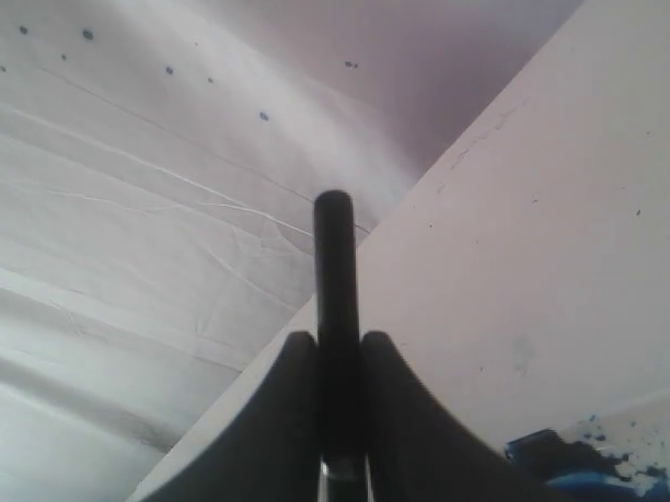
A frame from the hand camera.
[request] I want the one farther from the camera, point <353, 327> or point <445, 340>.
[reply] point <445, 340>
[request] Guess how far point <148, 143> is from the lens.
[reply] ~60.7cm
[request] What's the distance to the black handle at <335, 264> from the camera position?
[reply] ~11.6cm
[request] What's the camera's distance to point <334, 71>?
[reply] ~50.3cm
